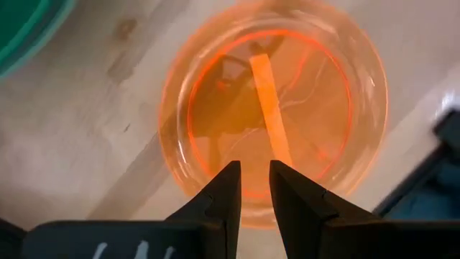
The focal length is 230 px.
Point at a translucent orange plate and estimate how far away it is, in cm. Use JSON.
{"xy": [323, 67], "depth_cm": 16.3}
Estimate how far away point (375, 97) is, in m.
0.176
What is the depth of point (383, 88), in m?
0.175
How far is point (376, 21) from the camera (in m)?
0.161
